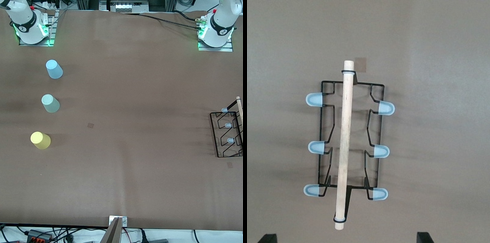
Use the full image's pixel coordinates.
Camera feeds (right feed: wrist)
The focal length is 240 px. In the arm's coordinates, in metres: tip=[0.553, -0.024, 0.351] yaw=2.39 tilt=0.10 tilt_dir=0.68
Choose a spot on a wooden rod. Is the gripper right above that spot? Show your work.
Wooden rod: pixel (344, 142)
Where the gripper would land: (360, 146)
Gap right in the image ≈ -0.019 m
Gap up in the image ≈ 0.037 m
Image right, in the arm's axes = (cos(yaw), sin(yaw)) = (cos(2.39), sin(2.39)) = (-0.731, 0.683)
Image up, in the arm's axes = (-sin(yaw), cos(yaw)) = (-0.683, -0.731)
Move = gap right × image right + gap up × image up = -0.019 × (-0.731, 0.683) + 0.037 × (-0.683, -0.731) = (-0.011, -0.040) m
Target = tip + move = (0.553, -0.024) + (-0.011, -0.040) = (0.542, -0.064) m
Distance to move = √((-0.011)² + (-0.040)²) = 0.041 m
Lined up (within 0.02 m)? 0.041 ≥ 0.02, so no
